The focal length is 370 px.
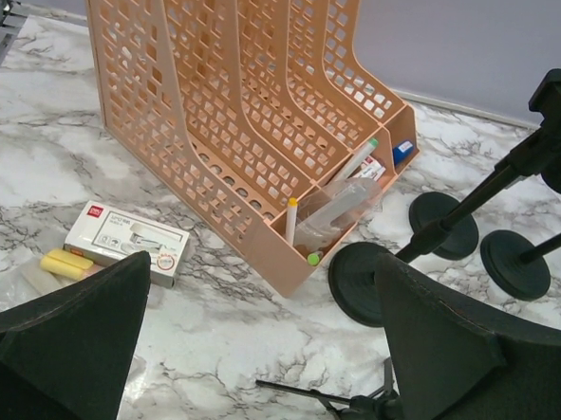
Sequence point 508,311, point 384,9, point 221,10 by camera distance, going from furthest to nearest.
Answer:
1. point 384,9
2. point 508,311
3. point 221,10

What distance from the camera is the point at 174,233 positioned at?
0.392 metres

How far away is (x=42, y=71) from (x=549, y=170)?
0.590 meters

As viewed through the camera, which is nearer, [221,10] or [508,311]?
[221,10]

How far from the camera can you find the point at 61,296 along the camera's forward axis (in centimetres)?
9.7

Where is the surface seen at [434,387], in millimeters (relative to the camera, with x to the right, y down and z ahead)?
(38, 44, 92)

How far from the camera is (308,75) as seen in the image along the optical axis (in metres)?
0.534

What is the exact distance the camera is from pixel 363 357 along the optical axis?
1.362 ft

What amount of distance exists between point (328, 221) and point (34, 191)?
1.058ft

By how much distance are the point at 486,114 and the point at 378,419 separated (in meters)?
0.711

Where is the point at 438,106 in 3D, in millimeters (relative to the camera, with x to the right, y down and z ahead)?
(317, -208, 748)

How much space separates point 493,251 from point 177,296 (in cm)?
45.3

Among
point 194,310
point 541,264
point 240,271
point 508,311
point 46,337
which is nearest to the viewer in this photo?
point 46,337

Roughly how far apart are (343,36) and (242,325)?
43.5 cm

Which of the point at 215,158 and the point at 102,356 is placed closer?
the point at 102,356

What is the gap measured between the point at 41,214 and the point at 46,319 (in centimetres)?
37.2

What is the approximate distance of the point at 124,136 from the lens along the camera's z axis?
45.4 cm

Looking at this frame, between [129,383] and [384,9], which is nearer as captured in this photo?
[129,383]

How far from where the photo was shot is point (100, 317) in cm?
10.6

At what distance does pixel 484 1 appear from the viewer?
0.597m

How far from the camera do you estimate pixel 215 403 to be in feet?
1.139

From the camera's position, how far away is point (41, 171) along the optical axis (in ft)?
1.377

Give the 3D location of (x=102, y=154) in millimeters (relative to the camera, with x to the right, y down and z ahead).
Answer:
(-220, -69, 455)
